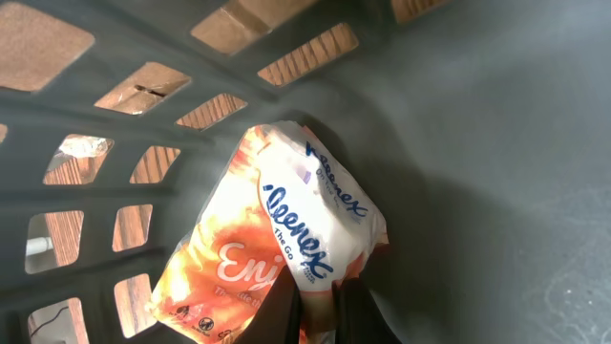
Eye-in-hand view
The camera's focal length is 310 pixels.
<question>Say how far point (x=464, y=82) is from point (x=99, y=297). [mm] Just the number.</question>
<answer>131</answer>
<question>Checking: how far is point (x=464, y=82) from my camera right now? [mm] Just the number.</question>
<answer>88</answer>
<question>Of the two, point (x=546, y=171) and point (x=105, y=276), which is closest to the camera?</question>
<answer>point (x=546, y=171)</answer>
